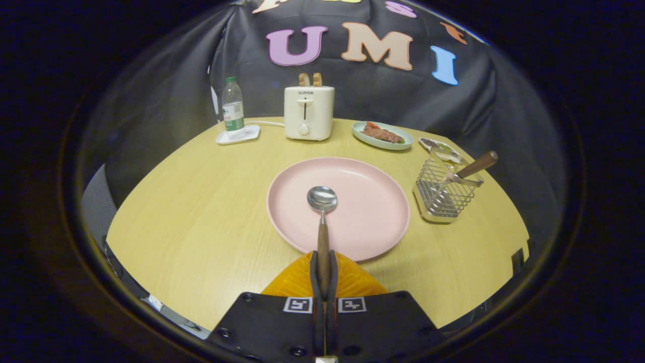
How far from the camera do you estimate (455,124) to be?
2.003 feet

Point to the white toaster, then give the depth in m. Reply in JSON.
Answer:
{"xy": [309, 112], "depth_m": 0.346}

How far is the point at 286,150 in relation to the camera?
36.4 centimetres

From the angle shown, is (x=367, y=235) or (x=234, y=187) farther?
(x=234, y=187)

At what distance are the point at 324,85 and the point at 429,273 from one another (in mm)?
806

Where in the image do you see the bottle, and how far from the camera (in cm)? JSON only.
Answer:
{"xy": [233, 106], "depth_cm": 33.9}

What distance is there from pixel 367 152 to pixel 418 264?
1.042ft

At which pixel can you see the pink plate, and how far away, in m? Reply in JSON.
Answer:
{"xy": [373, 212], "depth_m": 0.223}

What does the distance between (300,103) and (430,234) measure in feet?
1.27

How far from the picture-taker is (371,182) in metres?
0.27

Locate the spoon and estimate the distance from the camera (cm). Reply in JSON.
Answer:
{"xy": [322, 222], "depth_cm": 19.1}

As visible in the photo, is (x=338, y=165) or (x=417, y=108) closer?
(x=338, y=165)

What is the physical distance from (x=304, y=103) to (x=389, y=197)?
292 mm

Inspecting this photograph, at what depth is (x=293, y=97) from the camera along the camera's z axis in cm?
32.2

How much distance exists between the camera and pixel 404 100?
607 millimetres

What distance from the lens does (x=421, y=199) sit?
235 millimetres

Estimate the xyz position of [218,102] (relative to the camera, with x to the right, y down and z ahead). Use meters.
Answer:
(-0.559, -0.512, 0.606)

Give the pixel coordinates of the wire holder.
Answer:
(443,193)

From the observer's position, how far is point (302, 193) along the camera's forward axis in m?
0.24

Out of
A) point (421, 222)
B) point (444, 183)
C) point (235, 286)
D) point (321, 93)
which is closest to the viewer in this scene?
point (235, 286)

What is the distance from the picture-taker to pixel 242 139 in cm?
39.6

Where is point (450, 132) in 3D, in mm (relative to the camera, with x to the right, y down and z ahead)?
(667, -342, 651)

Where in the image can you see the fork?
[475, 165]
